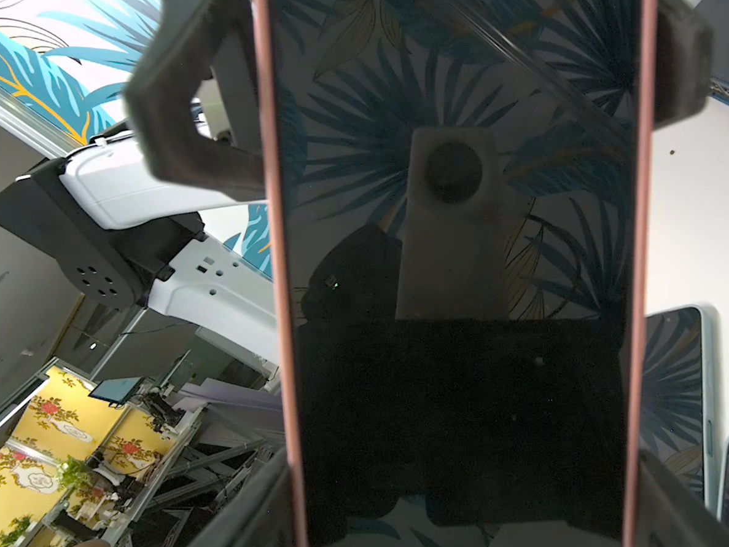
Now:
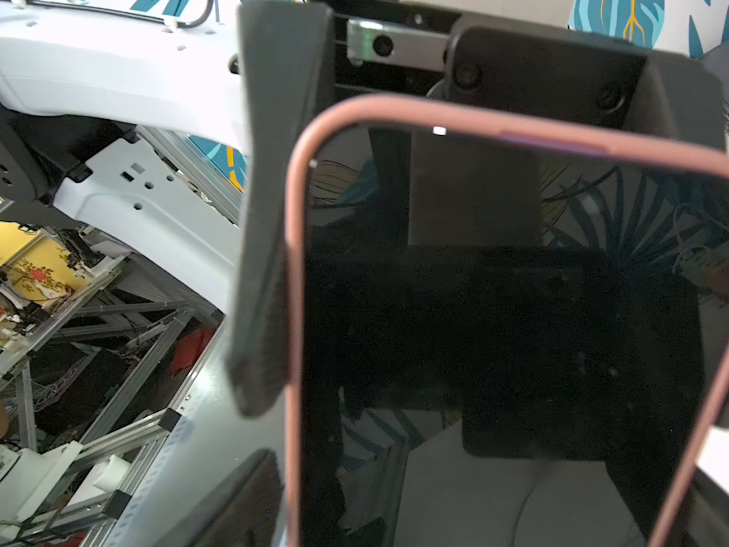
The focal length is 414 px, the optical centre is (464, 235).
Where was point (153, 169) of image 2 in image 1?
[221, 259]
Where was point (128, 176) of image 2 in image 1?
[202, 268]
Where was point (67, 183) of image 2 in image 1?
[156, 283]
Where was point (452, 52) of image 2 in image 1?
moved
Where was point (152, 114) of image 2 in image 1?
[216, 202]
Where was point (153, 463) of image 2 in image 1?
out of view
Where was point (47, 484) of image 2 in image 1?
out of view
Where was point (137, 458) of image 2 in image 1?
out of view
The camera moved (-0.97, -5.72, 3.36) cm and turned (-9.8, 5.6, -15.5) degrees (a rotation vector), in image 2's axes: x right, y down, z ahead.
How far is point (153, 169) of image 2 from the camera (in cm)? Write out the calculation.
In image 1: (221, 259)
Lens distortion: small
With the camera's turn undone = (221, 259) rotated by (9.8, -5.6, 15.5) degrees = (171, 110)
Parallax in y = 110 − 169 = -59 px
Pixels from centre = 110 − 235 = -125 px
Depth = (focal length × move down − pixels from centre × move ahead) / parallax = (414 × (-5.72) − (-125) × 3.36) / (-59) = (-2368.08 − (-420)) / (-59) = -1948.08 / (-59) = 33.0 cm
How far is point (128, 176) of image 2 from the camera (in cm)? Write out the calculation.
In image 1: (202, 268)
Lens distortion: small
With the camera's turn undone = (202, 268) rotated by (9.8, -5.6, 15.5) degrees = (147, 114)
Parallax in y = 114 − 176 = -62 px
Pixels from centre = 114 − 235 = -121 px
Depth = (focal length × move down − pixels from centre × move ahead) / parallax = (414 × (-5.72) − (-121) × 3.36) / (-62) = (-2368.08 − (-406.56)) / (-62) = -1961.52 / (-62) = 31.6 cm
